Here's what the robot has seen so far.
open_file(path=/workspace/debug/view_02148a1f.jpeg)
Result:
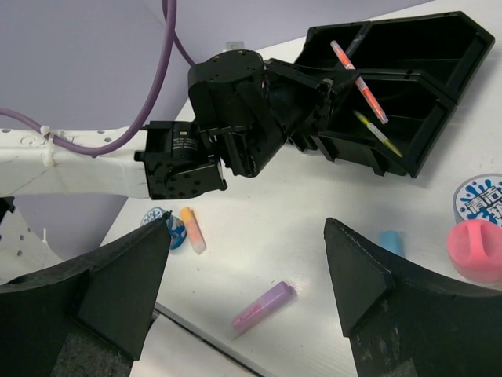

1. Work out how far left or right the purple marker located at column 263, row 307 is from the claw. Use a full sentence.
Taken left-right from the claw, the purple marker located at column 263, row 307 is located 1.3 centimeters to the right.
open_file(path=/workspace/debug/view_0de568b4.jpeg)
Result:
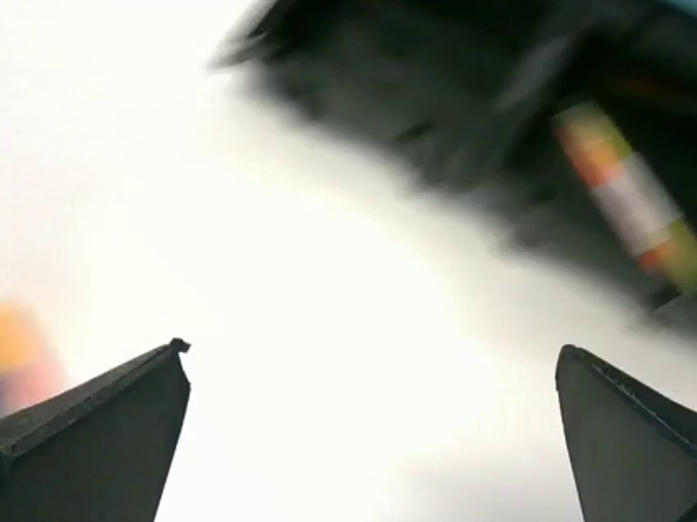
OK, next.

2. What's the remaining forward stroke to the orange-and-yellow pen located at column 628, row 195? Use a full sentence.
The remaining forward travel before the fingers are even with the orange-and-yellow pen located at column 628, row 195 is 21.0 centimeters.
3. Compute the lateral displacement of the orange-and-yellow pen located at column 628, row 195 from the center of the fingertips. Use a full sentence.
The side-to-side move that centers the gripper on the orange-and-yellow pen located at column 628, row 195 is 14.5 centimeters to the right.
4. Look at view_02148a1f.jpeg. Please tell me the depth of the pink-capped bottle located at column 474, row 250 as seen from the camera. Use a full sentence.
The scene depth at the pink-capped bottle located at column 474, row 250 is 22.3 centimeters.
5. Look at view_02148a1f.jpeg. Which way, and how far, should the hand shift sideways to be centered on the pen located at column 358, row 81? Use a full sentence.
Centering the tool tip on the pen located at column 358, row 81 calls for a sideways translation of 13.4 centimeters to the right.
